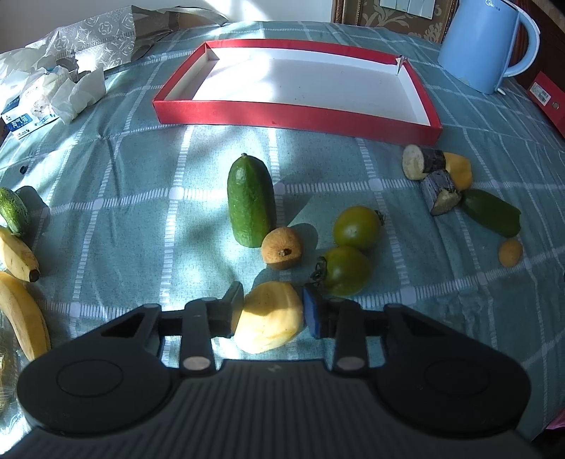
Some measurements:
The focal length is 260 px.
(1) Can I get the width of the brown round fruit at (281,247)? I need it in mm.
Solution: about 28 mm
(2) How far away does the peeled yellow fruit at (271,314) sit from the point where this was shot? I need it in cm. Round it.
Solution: about 13 cm
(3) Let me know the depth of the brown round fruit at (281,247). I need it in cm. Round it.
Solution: about 17 cm
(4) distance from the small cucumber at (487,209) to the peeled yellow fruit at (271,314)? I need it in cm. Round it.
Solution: about 22 cm
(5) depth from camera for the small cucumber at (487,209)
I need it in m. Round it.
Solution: about 0.19 m
